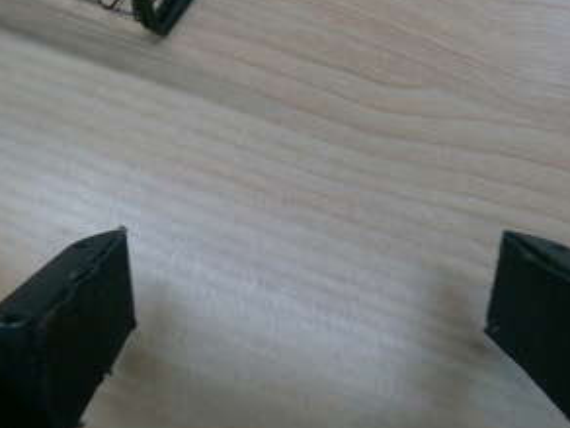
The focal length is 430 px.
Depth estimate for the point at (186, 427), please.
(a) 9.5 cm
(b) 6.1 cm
(a) 9.5 cm
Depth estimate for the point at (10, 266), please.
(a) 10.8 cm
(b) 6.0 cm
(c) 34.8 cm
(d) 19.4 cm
(a) 10.8 cm
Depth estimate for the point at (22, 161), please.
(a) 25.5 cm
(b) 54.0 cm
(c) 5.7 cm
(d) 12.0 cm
(d) 12.0 cm
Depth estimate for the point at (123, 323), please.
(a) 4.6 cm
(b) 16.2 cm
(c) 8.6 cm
(c) 8.6 cm
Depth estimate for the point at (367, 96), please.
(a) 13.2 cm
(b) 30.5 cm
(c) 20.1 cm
(a) 13.2 cm
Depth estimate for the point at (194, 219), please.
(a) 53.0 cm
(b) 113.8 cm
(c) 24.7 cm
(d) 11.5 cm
(d) 11.5 cm
